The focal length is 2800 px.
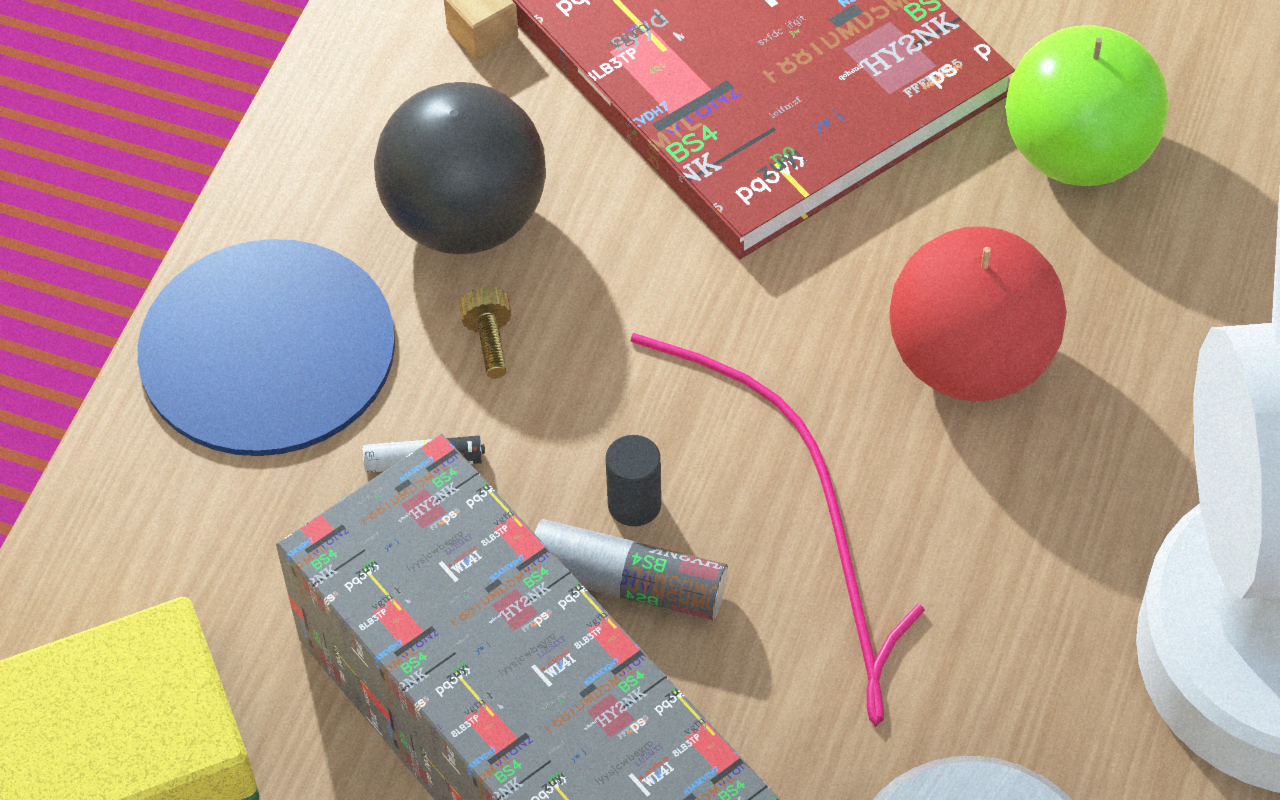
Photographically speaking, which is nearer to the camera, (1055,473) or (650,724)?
(650,724)

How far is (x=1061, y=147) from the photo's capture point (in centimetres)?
108.2

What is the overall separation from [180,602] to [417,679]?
0.11 m

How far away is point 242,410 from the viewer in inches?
41.76

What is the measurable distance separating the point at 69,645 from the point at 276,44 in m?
1.05

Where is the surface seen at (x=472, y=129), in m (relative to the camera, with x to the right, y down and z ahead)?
(-0.063, -0.102, 1.055)

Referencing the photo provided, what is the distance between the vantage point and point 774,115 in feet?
3.68

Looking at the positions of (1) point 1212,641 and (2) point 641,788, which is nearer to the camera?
(2) point 641,788

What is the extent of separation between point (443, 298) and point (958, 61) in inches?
9.13

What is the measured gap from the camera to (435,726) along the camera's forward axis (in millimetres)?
913

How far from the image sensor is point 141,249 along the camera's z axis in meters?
1.86

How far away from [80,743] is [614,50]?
36.9 centimetres

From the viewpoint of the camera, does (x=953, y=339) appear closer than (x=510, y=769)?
No

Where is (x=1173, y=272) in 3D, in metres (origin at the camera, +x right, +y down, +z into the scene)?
(0.209, -0.050, 1.094)

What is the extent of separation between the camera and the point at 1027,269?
1.02 meters

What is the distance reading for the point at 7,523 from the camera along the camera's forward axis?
1749mm

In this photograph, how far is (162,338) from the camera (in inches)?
42.51
